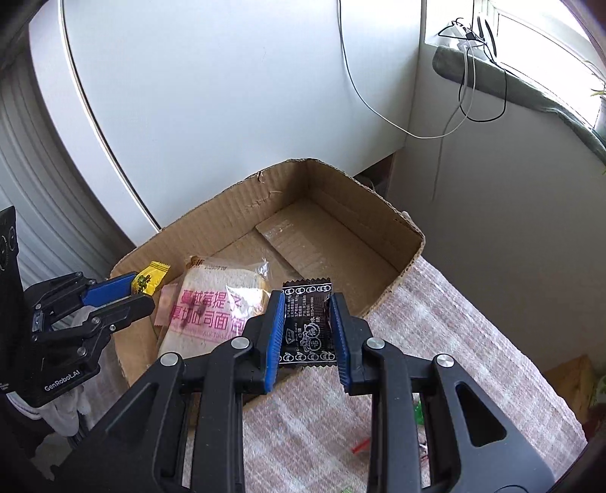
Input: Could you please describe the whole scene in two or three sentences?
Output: An open cardboard box sits on a surface covered with a pale checked cloth, and it holds a packaged item with pink printing on its wrapper. In the foreground, a dark gripper with blue-lined fingers has a small black wrapped packet between them, while another robotic gripper on the left has a small yellow packet at its tip. Behind the box are a large white panel, some loose cables and a bright window.
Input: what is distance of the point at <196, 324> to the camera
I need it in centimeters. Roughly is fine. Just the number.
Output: 16
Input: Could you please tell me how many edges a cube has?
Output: Twelve edges.
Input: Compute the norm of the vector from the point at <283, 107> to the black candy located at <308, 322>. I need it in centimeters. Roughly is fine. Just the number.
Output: 29
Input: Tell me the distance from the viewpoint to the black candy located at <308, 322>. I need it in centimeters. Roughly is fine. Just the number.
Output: 11
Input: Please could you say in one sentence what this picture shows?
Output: The picture shows two robotic grippers handling small wrapped packets beside an open cardboard box on a cloth-covered surface.
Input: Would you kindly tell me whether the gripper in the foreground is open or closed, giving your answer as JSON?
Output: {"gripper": "partly open, with a small black packet between its fingers"}
